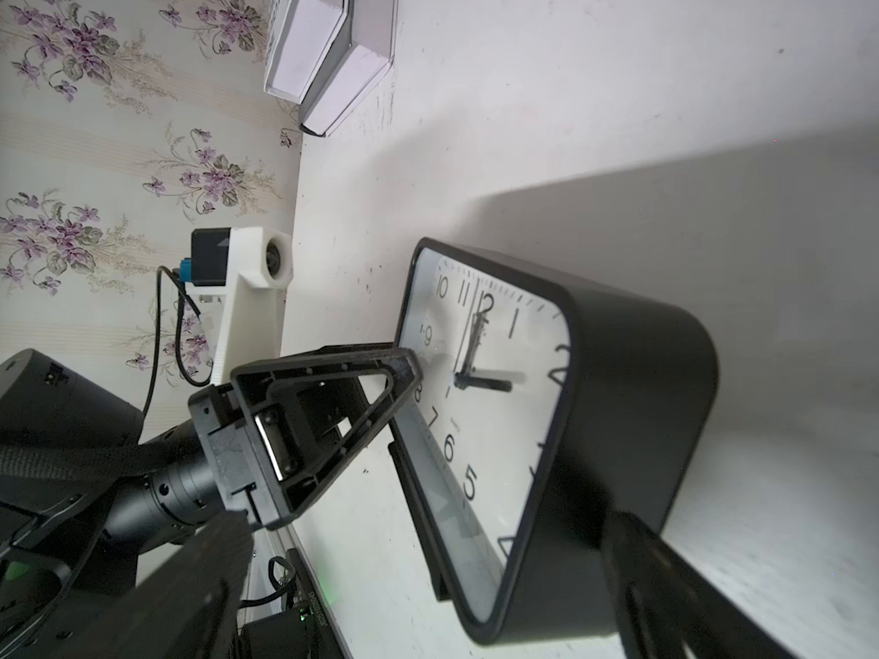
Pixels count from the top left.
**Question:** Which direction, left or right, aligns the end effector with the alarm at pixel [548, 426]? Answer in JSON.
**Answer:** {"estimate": "right"}

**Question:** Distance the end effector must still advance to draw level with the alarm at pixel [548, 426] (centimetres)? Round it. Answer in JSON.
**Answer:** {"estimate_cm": 1}

